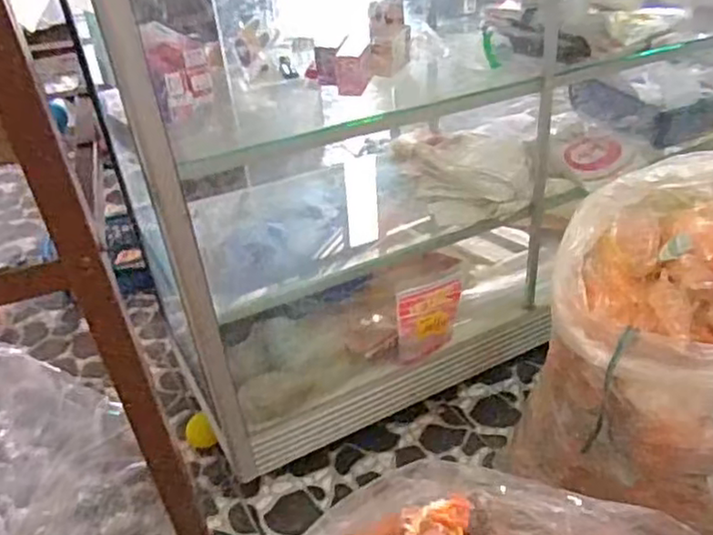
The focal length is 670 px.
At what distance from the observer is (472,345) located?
125.3 cm

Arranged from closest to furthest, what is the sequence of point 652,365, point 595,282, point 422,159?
point 652,365 < point 595,282 < point 422,159

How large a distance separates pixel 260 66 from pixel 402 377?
55.6 centimetres

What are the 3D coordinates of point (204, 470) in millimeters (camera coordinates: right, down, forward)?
(-256, 351, 1199)

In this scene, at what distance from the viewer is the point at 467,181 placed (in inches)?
45.20

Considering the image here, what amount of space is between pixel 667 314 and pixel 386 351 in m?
0.54

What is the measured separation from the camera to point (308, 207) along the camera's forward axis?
1173 mm

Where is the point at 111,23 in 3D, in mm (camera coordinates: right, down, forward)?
(-232, -236, 707)

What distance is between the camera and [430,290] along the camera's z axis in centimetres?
110.9

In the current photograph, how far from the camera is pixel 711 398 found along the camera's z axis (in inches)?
26.73

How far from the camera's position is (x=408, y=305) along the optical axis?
3.611 ft

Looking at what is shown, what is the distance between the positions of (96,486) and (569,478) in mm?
697

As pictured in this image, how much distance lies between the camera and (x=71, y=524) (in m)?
0.99

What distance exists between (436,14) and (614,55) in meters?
0.36

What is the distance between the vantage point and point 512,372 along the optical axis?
51.96 inches

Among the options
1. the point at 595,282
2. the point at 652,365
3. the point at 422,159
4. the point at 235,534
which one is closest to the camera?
the point at 652,365

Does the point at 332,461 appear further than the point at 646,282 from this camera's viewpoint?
Yes

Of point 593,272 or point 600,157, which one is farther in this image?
point 600,157

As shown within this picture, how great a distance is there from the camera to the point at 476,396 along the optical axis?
128.8 centimetres

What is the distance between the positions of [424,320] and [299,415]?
25.3cm

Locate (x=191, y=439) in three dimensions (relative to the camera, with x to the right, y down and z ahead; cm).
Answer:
(-28.4, 30.4, 123.2)

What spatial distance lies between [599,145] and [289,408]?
72.0 cm

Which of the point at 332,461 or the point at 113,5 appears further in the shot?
the point at 332,461
